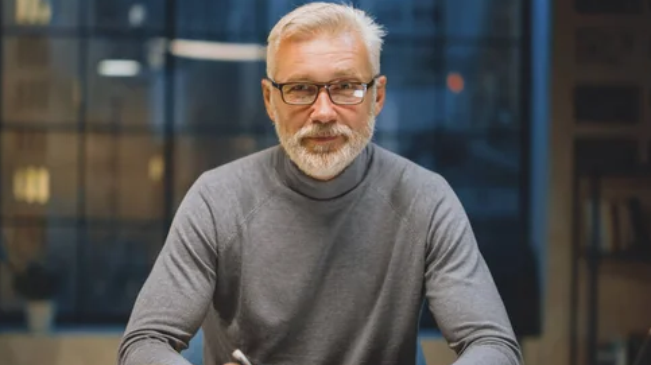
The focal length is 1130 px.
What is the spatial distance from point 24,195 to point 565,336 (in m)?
2.58

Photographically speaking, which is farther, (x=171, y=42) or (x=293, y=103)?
(x=171, y=42)

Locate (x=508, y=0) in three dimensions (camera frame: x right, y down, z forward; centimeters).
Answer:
(85, -85, 527)

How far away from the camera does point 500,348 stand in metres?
1.88

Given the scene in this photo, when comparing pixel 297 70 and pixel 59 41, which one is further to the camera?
pixel 59 41

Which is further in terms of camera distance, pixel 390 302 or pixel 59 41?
pixel 59 41

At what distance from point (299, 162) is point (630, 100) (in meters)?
3.44

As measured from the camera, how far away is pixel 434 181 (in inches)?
86.1

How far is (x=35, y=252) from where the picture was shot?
5.18 metres

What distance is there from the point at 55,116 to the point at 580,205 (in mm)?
2444

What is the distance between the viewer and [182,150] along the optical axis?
5.20 meters

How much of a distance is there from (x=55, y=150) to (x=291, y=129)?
335cm

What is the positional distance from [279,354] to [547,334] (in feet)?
10.8

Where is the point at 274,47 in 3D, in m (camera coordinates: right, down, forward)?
(-0.10, -0.25, 2.10)

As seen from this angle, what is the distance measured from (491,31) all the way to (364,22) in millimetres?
3227

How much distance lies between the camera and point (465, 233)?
208 cm

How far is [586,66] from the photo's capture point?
17.0ft

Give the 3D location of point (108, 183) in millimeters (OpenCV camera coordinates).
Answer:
(-1011, 6, 5218)

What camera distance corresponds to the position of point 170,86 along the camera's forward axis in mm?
5198

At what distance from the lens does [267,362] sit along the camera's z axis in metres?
2.11

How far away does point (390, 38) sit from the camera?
17.1ft
